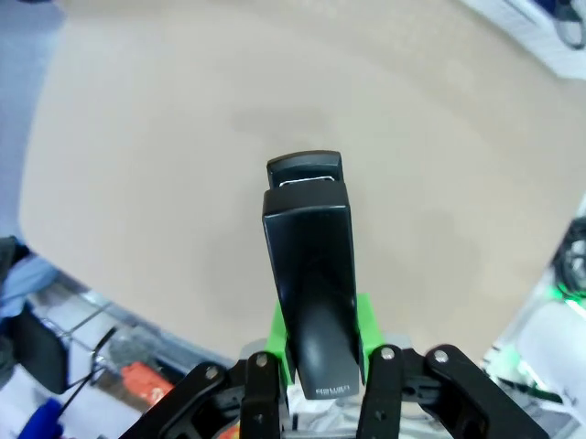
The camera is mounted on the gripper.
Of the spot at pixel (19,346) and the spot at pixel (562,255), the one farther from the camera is the spot at pixel (19,346).
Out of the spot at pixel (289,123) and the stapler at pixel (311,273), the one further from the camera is the spot at pixel (289,123).
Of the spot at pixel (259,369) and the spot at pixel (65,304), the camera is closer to the spot at pixel (259,369).
